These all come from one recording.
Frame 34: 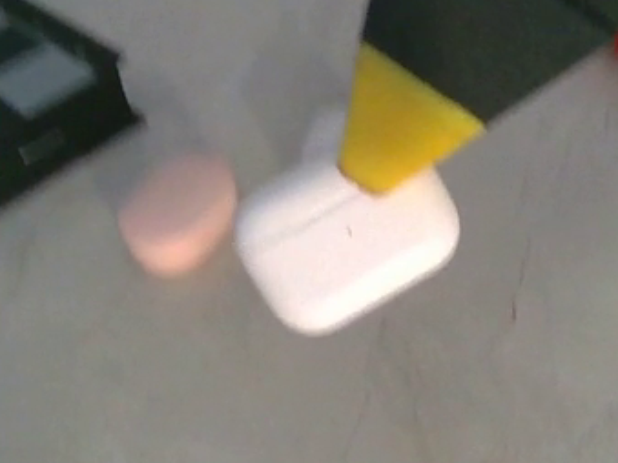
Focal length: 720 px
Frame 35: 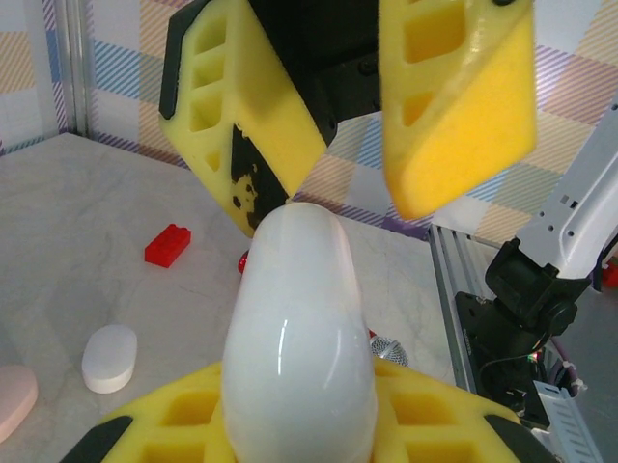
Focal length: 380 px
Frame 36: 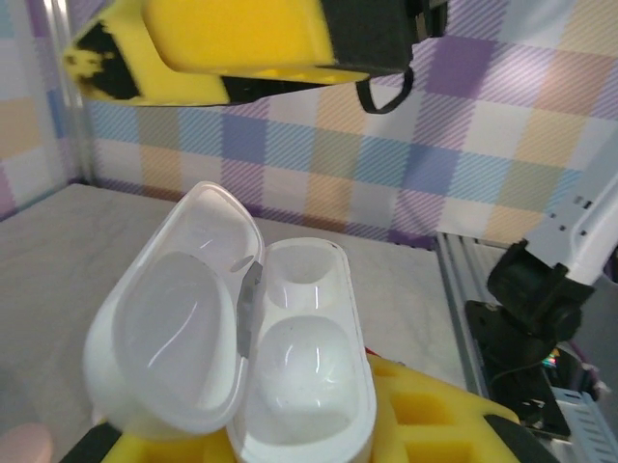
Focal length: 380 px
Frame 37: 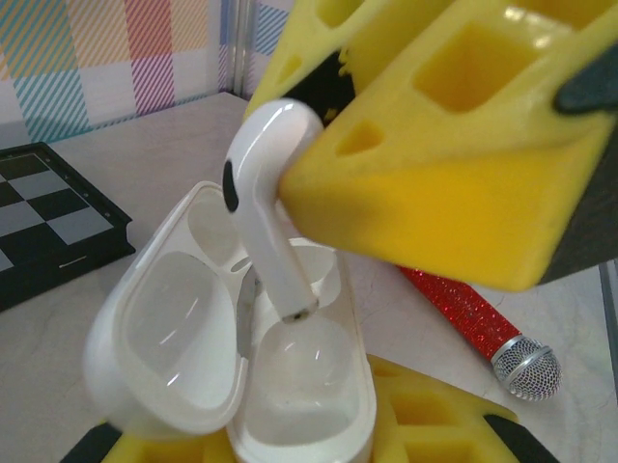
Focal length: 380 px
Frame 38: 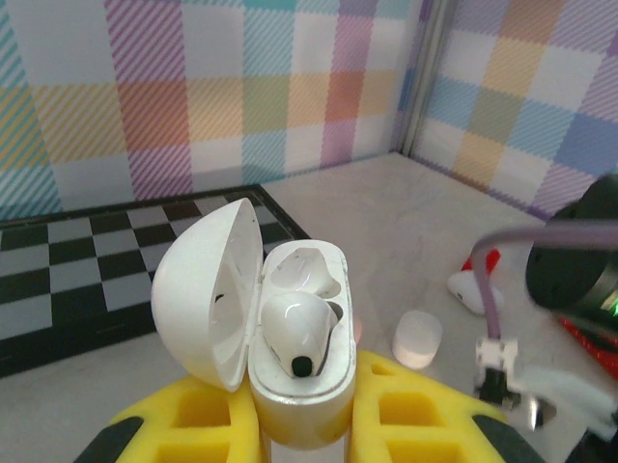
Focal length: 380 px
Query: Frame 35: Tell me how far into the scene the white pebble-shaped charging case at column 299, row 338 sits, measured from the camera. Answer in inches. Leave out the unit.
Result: 2.1
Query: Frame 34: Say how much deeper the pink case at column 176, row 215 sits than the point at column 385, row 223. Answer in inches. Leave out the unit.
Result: 4.9
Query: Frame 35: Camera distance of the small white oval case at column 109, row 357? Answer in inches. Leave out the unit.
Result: 12.5
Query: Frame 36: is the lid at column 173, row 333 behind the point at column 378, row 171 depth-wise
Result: no
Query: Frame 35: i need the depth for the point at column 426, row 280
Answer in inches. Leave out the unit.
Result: 22.7
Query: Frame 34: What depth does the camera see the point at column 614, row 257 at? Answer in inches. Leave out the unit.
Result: 12.2
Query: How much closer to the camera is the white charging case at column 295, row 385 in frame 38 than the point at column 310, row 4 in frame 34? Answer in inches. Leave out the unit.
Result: 16.1
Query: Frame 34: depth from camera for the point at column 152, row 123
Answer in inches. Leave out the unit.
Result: 15.7
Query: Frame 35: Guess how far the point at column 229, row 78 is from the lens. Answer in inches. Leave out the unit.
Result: 3.5
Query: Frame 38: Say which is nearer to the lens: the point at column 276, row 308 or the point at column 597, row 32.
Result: point at column 276, row 308
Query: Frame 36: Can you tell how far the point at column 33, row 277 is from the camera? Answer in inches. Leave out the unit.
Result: 19.6
